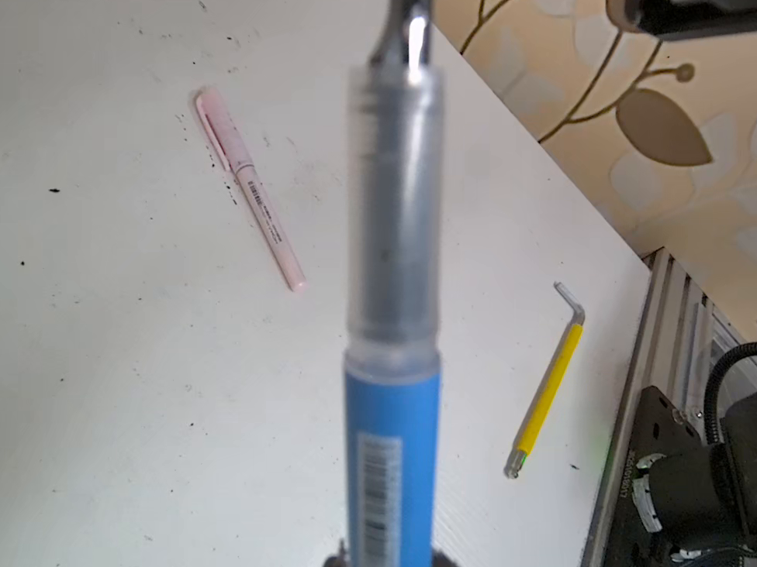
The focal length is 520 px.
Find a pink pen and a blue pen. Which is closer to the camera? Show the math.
Pink pen: at (222, 132), depth ≈ 33.3 cm
Blue pen: at (387, 549), depth ≈ 6.5 cm
Depths: 6.5 < 33.3
Closer: blue pen
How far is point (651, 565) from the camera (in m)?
0.35
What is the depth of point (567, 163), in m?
0.62
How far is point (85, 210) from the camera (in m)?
0.27
